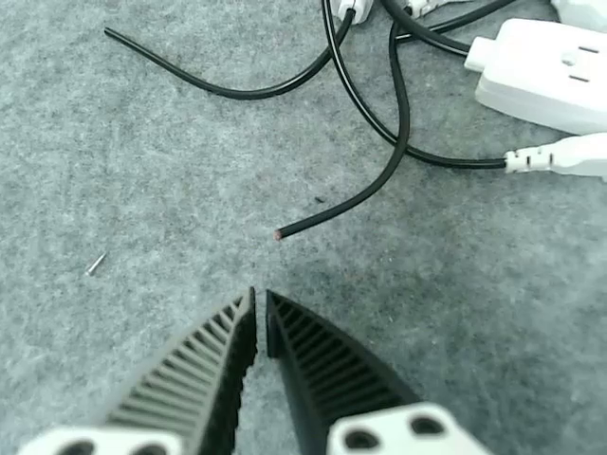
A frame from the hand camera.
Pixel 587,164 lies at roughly 14.3 centimetres from the camera.
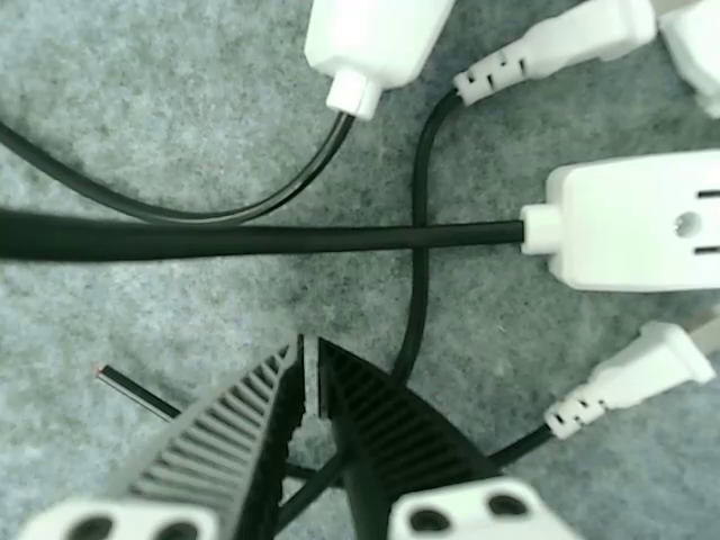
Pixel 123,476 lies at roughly 8.1 centimetres from the camera.
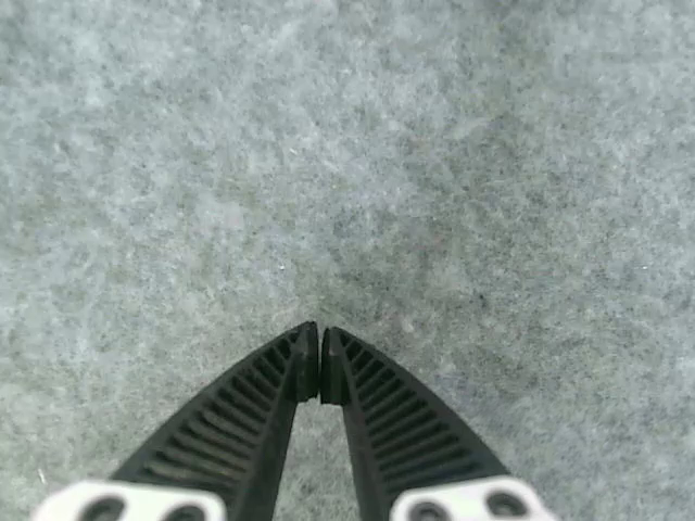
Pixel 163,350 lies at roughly 13.5 centimetres from the camera.
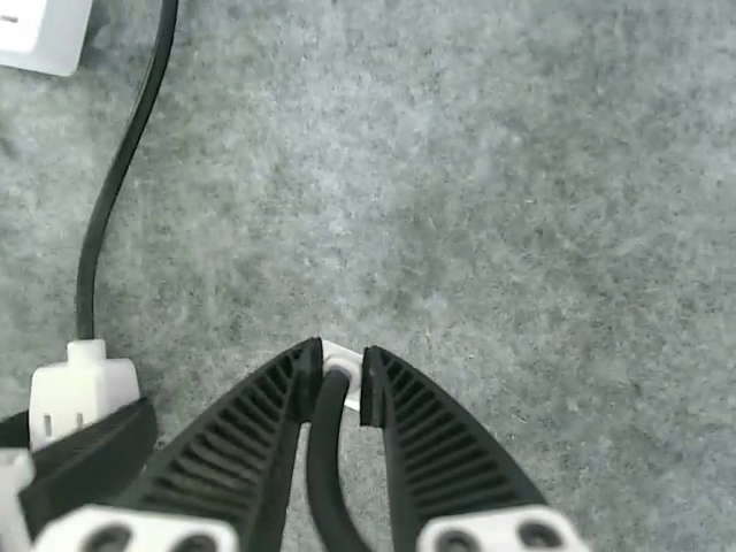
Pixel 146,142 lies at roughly 17.9 centimetres from the camera.
